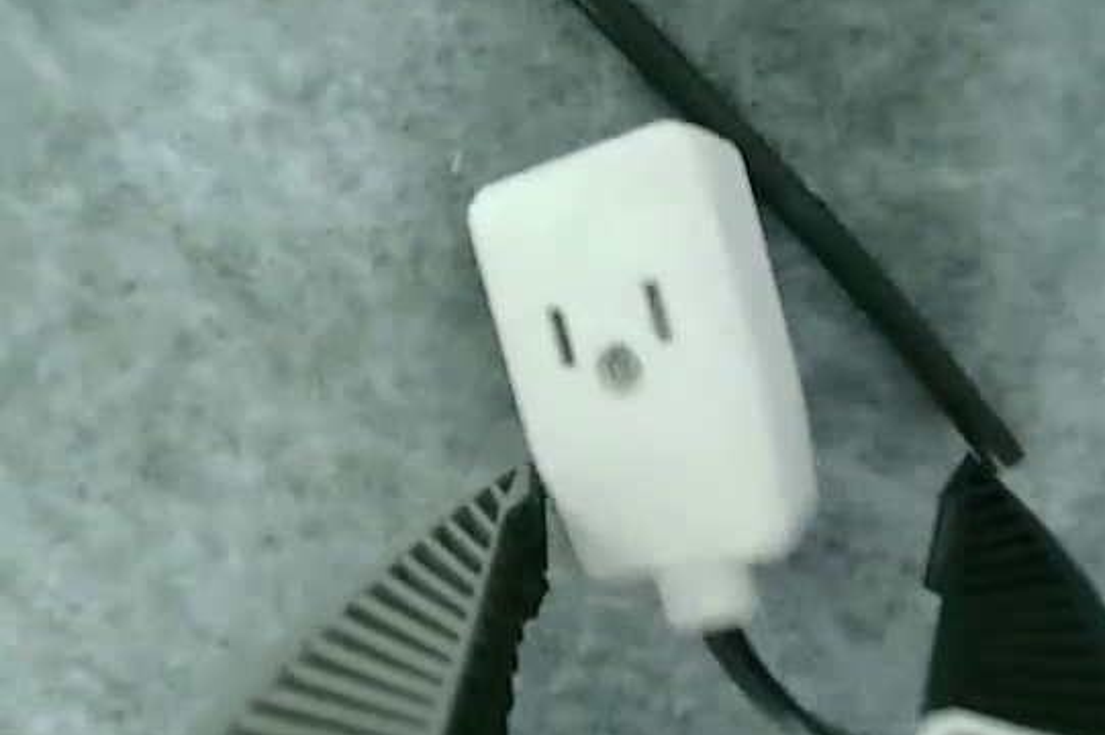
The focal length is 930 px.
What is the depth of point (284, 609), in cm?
15.1
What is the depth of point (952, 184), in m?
0.125
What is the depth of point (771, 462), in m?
0.115
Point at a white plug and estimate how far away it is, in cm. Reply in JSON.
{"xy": [634, 295], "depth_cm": 11.1}
